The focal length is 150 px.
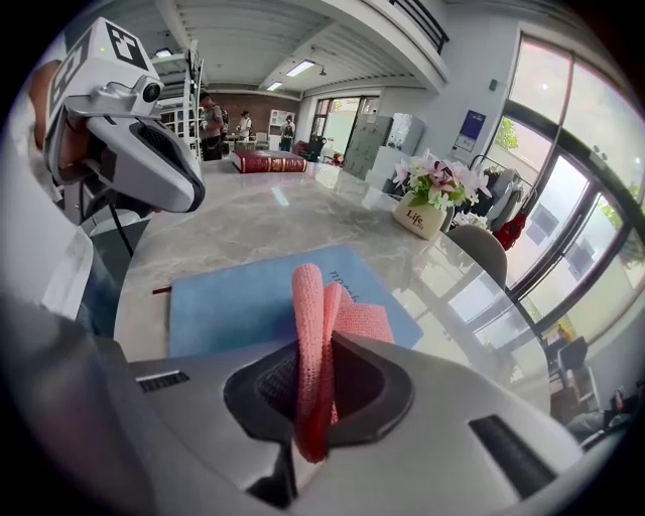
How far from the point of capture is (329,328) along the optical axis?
0.10 meters

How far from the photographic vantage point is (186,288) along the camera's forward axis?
11.1 cm

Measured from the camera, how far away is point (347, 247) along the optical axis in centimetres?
21.5

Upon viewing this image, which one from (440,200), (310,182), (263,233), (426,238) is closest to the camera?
(263,233)

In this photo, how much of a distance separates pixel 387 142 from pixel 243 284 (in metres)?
3.36

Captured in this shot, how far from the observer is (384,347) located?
0.251 ft

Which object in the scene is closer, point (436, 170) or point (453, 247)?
point (436, 170)

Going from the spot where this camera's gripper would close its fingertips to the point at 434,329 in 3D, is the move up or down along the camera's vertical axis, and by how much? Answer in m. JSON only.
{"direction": "down", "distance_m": 0.035}

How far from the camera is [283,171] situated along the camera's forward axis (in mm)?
455

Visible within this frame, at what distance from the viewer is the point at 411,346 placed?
4.82 inches

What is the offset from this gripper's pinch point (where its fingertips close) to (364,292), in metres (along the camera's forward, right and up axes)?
(0.053, 0.049, 0.014)

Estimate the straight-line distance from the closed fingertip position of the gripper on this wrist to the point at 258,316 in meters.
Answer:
0.05

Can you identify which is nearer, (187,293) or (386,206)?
(187,293)

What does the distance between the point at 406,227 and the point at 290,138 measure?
5740 mm

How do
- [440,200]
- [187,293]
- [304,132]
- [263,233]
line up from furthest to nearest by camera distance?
[304,132], [440,200], [263,233], [187,293]

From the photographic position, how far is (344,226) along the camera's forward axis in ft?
0.90

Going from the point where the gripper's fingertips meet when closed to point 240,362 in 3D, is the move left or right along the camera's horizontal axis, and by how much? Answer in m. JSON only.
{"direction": "left", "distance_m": 0.031}

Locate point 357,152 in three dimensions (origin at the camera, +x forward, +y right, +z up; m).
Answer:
(2.944, 0.704, 2.310)

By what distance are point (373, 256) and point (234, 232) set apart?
20.8cm

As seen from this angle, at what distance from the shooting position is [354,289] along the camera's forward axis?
0.522 feet

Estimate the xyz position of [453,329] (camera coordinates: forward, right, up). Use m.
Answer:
(0.156, 0.170, -0.097)

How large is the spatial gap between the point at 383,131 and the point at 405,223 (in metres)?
3.20

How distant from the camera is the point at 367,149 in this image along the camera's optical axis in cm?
272.1

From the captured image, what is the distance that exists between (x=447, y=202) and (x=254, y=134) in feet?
21.89

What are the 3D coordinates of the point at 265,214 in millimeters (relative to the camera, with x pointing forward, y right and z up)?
(245, -103, 73)

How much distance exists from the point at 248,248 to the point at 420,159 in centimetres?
37.5
